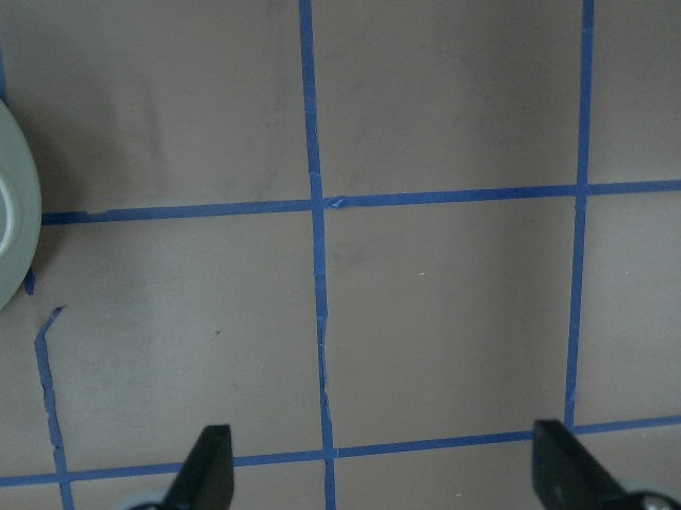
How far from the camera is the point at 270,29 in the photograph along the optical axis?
0.392m

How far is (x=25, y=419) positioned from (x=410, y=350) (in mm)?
353

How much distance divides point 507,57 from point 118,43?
0.314 m

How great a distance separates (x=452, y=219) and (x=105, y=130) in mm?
299

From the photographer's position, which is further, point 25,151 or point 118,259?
point 118,259

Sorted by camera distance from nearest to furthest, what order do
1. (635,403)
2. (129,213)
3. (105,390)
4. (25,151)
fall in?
(25,151)
(129,213)
(105,390)
(635,403)

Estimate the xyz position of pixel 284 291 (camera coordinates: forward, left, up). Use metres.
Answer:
(0.437, 0.051, -0.031)

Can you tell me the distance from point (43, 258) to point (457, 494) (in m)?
0.445

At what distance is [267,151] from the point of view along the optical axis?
1.348ft

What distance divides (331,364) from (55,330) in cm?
24.3

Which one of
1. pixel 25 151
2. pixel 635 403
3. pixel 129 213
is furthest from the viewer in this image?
pixel 635 403

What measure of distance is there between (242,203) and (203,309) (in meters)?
0.100

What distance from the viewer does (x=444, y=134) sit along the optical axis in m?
0.421

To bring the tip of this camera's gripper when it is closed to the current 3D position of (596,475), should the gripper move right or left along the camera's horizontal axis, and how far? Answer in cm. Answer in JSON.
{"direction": "right", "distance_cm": 4.6}

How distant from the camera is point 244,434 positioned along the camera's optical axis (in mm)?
462

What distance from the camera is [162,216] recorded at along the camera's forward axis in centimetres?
41.5

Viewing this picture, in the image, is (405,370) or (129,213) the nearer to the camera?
(129,213)

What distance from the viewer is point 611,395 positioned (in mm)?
488

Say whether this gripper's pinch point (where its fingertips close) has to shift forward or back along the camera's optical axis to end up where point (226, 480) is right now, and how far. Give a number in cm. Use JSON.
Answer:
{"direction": "back", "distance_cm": 2.2}

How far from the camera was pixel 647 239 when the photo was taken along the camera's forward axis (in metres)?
0.456

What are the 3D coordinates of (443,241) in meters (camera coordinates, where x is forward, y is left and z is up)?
(0.440, -0.090, 0.013)

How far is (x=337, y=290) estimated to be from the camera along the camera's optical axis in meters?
0.441

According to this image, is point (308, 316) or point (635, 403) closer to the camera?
point (308, 316)

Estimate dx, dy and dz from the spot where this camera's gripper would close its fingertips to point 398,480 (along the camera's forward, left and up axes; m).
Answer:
(0.326, -0.044, -0.164)

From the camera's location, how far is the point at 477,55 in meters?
0.410

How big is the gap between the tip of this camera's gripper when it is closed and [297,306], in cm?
28.6

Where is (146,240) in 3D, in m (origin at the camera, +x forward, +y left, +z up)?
(0.418, 0.165, 0.014)
